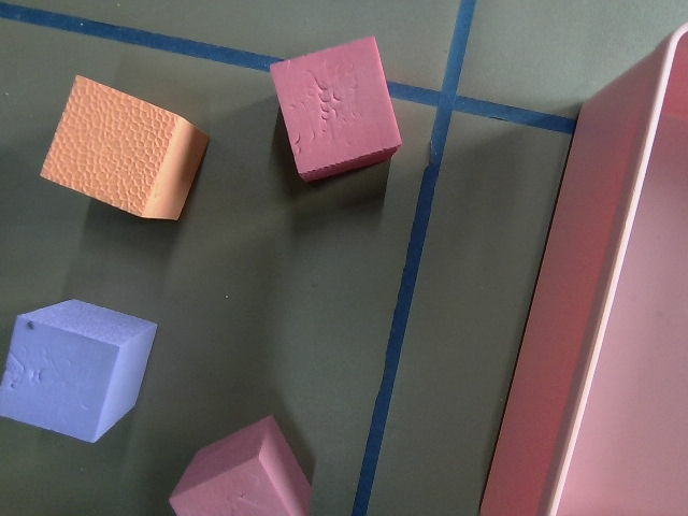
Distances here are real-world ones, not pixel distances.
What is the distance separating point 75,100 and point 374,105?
0.536ft

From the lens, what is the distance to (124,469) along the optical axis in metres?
0.346

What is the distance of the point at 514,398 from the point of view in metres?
0.334

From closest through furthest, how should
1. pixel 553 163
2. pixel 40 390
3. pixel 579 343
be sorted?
pixel 579 343, pixel 40 390, pixel 553 163

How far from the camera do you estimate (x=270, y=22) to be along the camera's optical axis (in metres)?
0.327

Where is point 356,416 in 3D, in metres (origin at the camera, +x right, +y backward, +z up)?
(0.008, -0.344, -0.111)

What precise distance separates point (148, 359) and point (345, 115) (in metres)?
0.211

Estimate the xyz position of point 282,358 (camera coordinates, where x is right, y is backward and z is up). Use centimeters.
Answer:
(-4.3, -34.1, -7.0)

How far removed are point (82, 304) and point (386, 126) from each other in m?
0.230

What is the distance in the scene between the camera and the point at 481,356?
1.122 ft

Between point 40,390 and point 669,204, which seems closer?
point 40,390

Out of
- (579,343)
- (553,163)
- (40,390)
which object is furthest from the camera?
(553,163)

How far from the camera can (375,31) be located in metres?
0.328

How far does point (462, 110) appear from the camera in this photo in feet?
1.087

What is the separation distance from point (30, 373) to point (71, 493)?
4.69 inches

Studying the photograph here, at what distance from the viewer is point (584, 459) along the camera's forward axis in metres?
0.346

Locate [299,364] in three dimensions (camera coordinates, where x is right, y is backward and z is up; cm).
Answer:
(-3.2, -34.2, -7.5)

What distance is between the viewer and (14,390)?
0.283 metres

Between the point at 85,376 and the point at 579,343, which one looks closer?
the point at 579,343

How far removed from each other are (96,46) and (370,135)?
199mm

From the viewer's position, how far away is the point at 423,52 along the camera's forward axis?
0.329 meters

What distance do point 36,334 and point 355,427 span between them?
0.207 metres

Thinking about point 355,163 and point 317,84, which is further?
point 355,163
